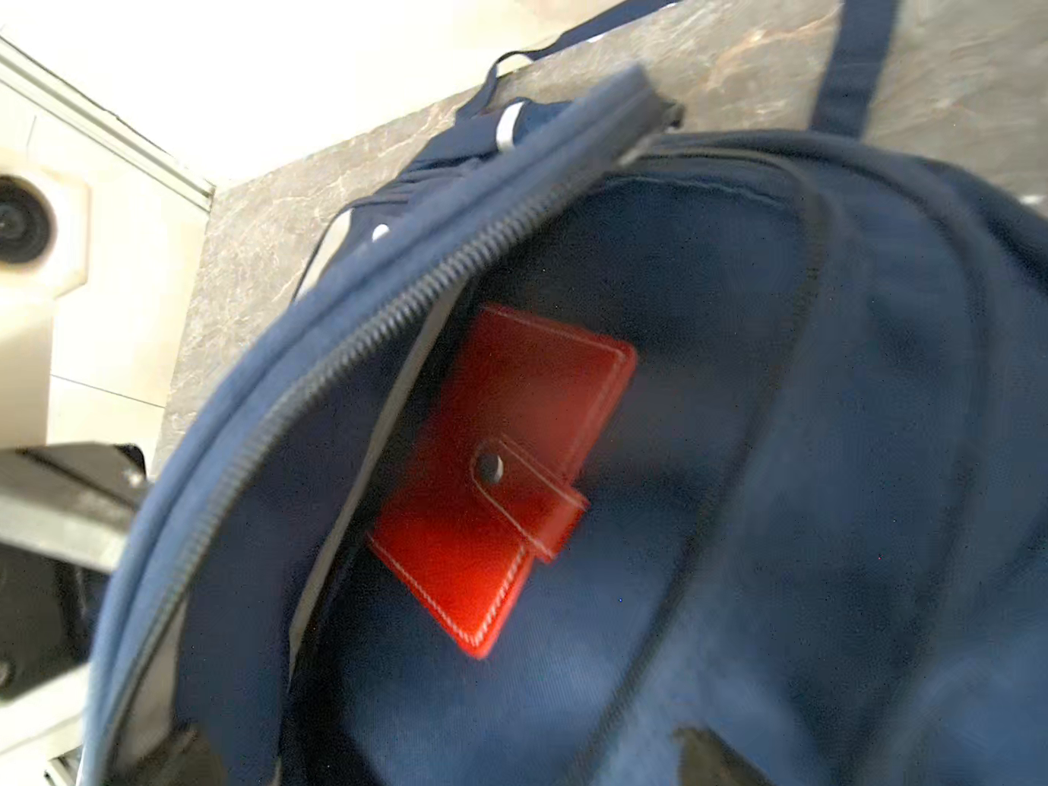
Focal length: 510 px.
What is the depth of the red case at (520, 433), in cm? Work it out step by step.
Physical size ≈ 11.0 cm
Edge pixels: (432, 614), (572, 327)
Size in the image = √((572 - 432)² + (614 - 327)²) = 319 px
Depth = focal length × physical size / size in the image = 510 × 11.0 / 319 = 17.6 cm
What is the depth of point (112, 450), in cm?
15.0
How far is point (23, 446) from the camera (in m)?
0.14
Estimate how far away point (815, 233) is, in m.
0.13
